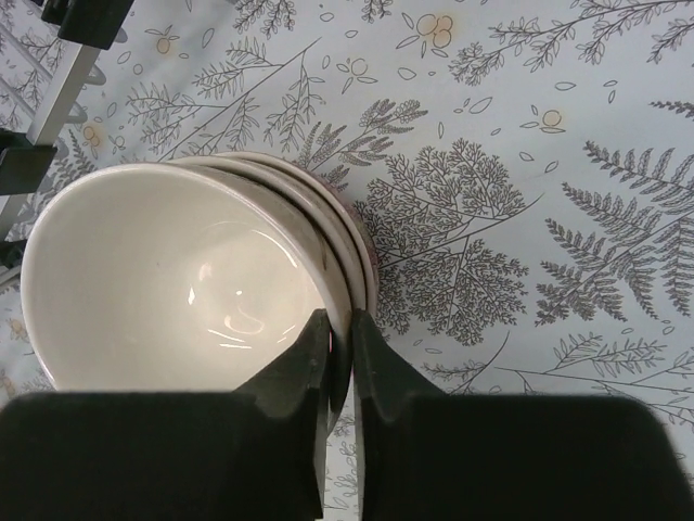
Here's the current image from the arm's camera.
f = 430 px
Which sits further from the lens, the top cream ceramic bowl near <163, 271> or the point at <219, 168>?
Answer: The top cream ceramic bowl near <163, 271>, it's more distant.
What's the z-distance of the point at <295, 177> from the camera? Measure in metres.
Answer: About 0.163 metres.
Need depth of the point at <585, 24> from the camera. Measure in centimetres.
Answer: Maybe 17.9 centimetres.
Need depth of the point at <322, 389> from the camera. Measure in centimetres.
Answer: Maybe 9.6 centimetres.
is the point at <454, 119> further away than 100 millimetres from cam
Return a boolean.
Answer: true
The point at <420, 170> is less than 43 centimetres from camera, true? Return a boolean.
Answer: true
